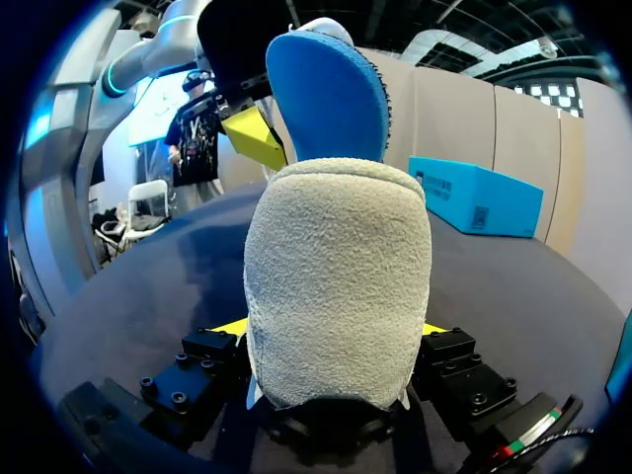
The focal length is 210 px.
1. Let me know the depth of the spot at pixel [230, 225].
14.0 inches
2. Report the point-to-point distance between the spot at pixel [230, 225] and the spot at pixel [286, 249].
13.5 inches
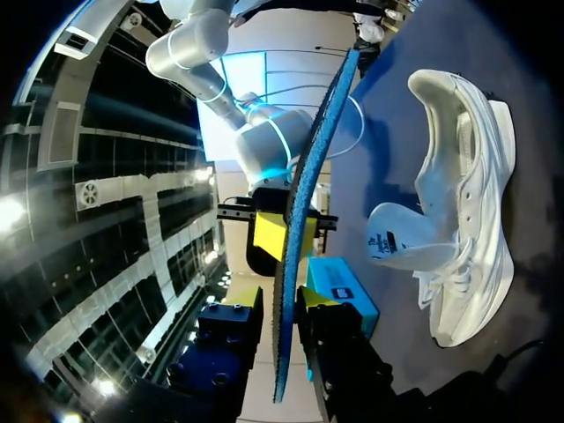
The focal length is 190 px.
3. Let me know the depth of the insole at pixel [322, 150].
2.8 inches
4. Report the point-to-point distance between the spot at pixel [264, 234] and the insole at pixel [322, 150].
2.9 inches
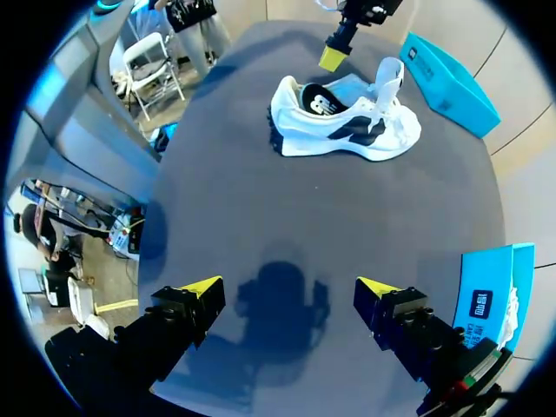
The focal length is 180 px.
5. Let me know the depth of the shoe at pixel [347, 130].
9.3 inches
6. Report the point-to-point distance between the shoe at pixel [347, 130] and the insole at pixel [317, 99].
2.5 inches
